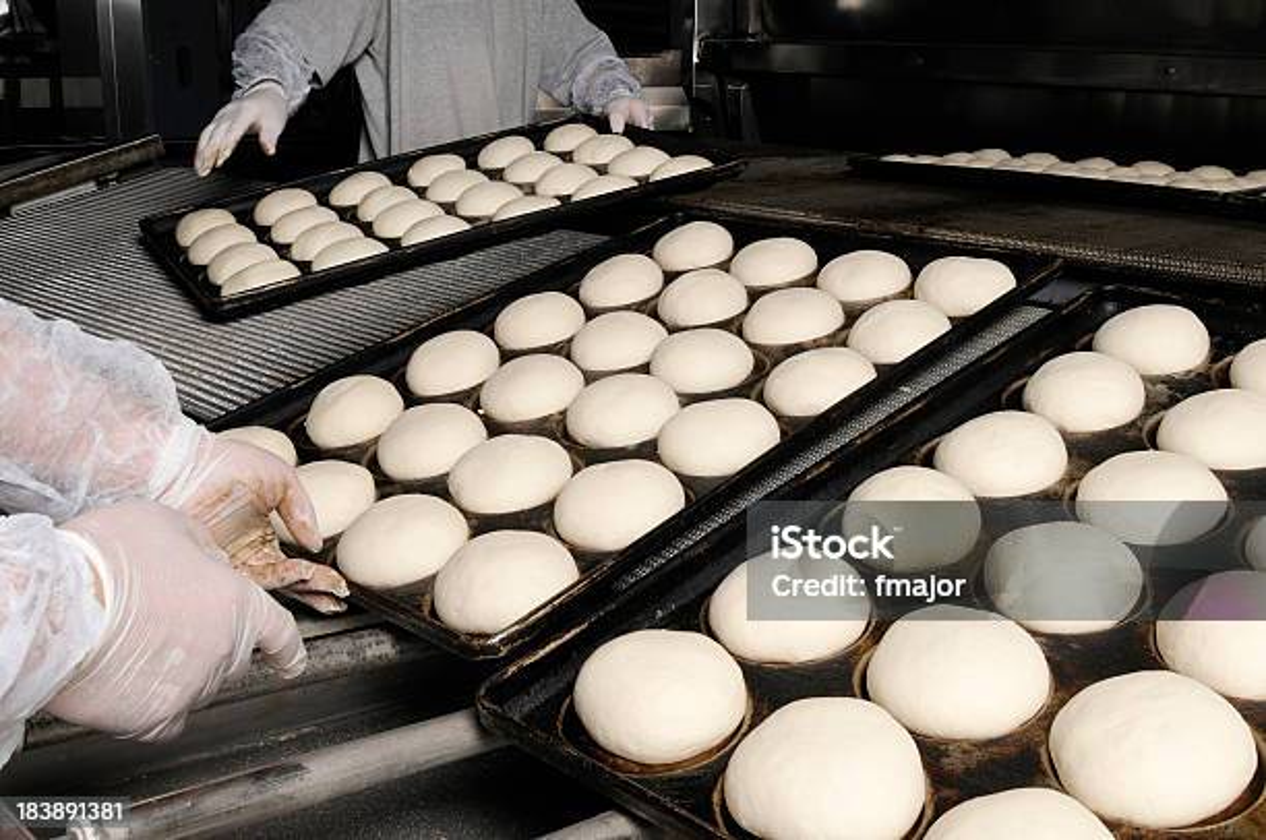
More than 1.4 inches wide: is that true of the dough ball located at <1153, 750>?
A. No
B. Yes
B. Yes
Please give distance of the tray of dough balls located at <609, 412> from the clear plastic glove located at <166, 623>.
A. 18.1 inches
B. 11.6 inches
A. 18.1 inches
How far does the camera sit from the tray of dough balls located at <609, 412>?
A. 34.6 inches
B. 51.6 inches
B. 51.6 inches
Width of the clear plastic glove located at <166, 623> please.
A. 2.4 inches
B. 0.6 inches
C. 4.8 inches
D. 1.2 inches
C. 4.8 inches
